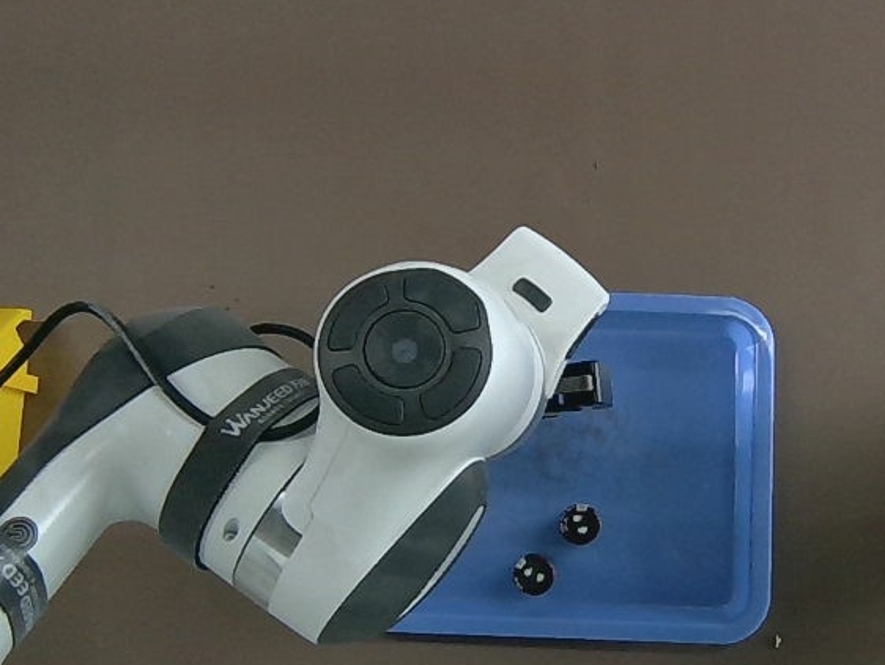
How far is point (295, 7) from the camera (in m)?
0.889
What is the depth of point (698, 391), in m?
0.854
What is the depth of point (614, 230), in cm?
87.5
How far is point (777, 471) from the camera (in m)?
0.844
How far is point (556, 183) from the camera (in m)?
0.879
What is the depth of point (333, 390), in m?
0.426
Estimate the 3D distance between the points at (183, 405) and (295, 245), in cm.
43.9
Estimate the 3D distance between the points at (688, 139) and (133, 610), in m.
0.578
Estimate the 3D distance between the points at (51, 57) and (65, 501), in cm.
59.5
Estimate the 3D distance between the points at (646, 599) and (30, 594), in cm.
49.5
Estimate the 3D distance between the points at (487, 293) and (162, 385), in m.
0.145
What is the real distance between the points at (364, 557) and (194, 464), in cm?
8.2
